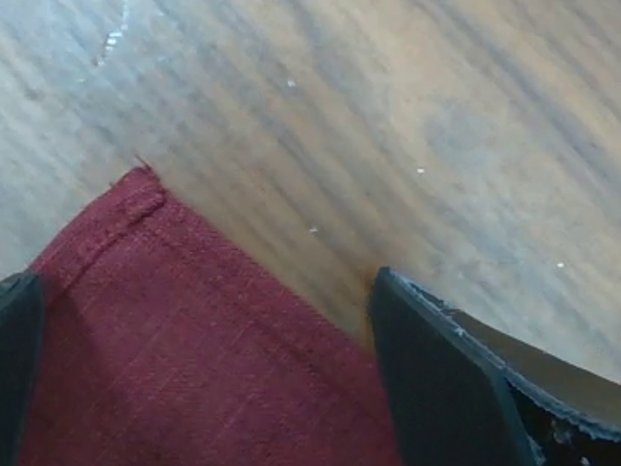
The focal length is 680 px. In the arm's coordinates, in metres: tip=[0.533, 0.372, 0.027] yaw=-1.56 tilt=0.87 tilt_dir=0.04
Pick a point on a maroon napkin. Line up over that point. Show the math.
Maroon napkin: at (209, 463)
Where the gripper would land: (204, 285)
Offset right in the image ≈ 0.002 m
Offset up in the image ≈ -0.040 m
Image right, in the arm's axes = (cos(yaw), sin(yaw)) = (cos(-1.56), sin(-1.56)) = (0.011, -1.000)
Image up, in the arm's axes = (-sin(yaw), cos(yaw)) = (1.000, 0.011)
Move = offset right × image right + offset up × image up = 0.002 × (0.011, -1.000) + (-0.040) × (1.000, 0.011) = (-0.040, -0.002) m
Goal = tip + move = (0.533, 0.372) + (-0.040, -0.002) = (0.493, 0.370) m
Distance to move = √((-0.040)² + (-0.002)²) = 0.040 m
Lined up already (within 0.02 m)? 0.040 ≥ 0.02, so no
